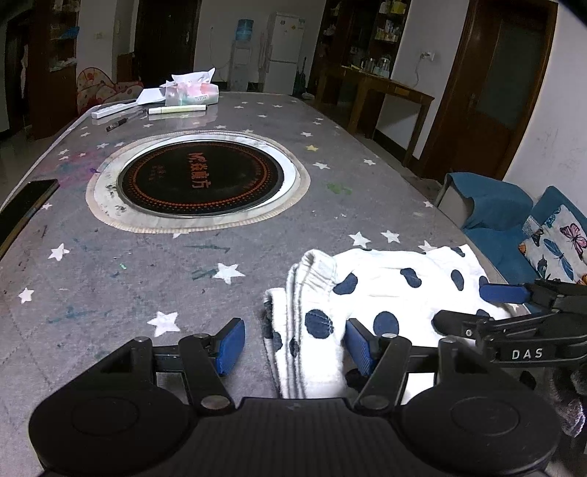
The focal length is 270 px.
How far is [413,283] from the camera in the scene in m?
0.19

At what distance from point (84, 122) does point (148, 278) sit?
617 millimetres

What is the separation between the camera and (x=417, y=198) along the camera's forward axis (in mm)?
397

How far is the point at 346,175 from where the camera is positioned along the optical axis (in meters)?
0.40

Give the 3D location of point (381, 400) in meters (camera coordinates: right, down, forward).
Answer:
(0.022, 0.037, 0.061)

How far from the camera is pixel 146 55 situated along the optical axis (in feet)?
9.66

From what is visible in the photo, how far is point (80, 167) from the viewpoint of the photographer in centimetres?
31.1

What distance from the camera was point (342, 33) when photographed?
306.9cm

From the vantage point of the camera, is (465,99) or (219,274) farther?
(465,99)

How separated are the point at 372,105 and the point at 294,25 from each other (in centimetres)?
203.3

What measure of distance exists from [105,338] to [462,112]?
8.614 feet

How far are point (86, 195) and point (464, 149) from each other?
2.55m

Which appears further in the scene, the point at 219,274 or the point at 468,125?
the point at 468,125

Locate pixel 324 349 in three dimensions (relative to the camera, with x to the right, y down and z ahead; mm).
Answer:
(15, 47, 134)

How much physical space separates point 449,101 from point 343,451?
2.52 meters

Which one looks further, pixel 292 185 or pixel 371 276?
pixel 292 185

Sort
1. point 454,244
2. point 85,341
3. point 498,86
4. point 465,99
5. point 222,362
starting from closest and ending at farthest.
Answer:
1. point 222,362
2. point 85,341
3. point 454,244
4. point 498,86
5. point 465,99

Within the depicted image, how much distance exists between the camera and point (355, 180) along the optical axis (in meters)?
0.39

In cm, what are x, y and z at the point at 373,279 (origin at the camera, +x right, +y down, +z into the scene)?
(5.3, 1.5, 18.2)

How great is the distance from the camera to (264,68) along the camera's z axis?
11.786 ft

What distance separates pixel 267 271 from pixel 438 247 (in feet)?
0.71

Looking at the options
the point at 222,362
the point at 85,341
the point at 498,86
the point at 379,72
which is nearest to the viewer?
the point at 222,362

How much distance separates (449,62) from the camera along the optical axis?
5.252 ft
